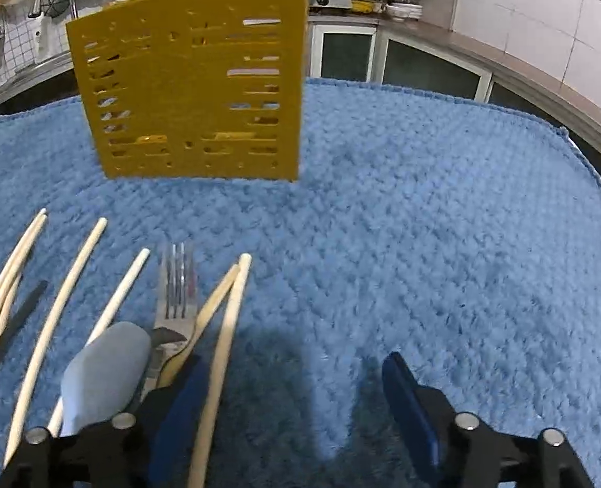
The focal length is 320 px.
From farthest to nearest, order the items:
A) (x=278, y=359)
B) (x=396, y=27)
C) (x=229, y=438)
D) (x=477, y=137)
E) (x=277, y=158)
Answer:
(x=396, y=27) > (x=477, y=137) > (x=277, y=158) > (x=278, y=359) > (x=229, y=438)

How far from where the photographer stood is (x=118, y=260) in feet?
0.529

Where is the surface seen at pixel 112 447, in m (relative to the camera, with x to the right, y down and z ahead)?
(-0.045, 0.048, 0.056)

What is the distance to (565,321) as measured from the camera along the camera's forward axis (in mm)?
147

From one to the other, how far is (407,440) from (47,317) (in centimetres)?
18.0

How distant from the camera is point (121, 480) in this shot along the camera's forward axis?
0.046 metres

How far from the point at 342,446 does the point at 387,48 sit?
1384 millimetres

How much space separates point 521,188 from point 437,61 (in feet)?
3.186

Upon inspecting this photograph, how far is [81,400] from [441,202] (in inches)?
9.45

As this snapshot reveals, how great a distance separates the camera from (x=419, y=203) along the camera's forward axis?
0.684ft

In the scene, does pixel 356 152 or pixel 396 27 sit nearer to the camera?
pixel 356 152

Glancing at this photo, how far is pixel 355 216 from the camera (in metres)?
0.194

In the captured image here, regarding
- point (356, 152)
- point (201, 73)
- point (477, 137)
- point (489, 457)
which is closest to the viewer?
point (489, 457)

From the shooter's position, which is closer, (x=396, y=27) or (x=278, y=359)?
(x=278, y=359)

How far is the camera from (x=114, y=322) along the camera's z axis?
0.443ft

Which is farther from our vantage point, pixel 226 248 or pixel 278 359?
pixel 226 248

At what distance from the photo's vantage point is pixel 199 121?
0.186 m

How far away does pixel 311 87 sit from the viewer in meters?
0.352

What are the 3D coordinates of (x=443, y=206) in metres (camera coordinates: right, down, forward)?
(0.100, -0.028, 0.209)

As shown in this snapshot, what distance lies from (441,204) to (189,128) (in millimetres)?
176

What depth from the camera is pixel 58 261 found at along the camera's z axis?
158 millimetres

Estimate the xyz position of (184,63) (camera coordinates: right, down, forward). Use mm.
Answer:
(-66, -106, 157)

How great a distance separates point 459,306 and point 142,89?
22.4 centimetres
